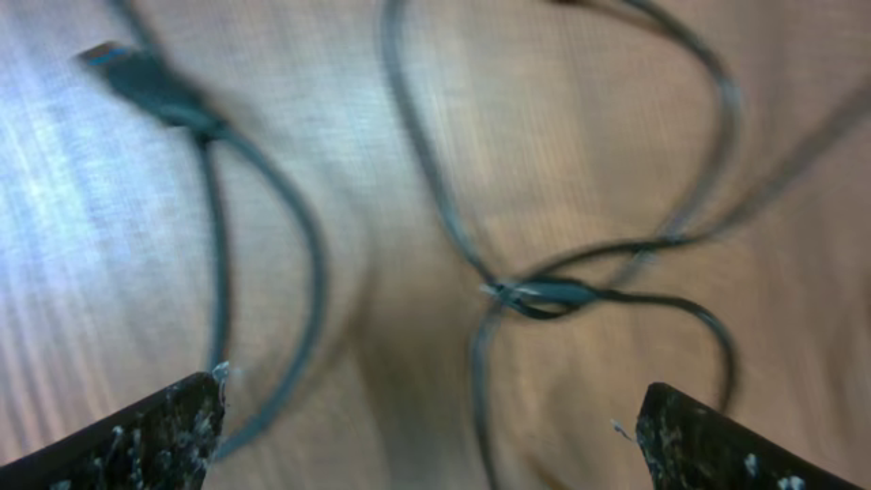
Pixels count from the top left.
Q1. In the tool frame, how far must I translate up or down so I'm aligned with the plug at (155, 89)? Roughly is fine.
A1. Up 2 in.

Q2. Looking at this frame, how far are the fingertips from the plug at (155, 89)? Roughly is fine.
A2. 5 in.

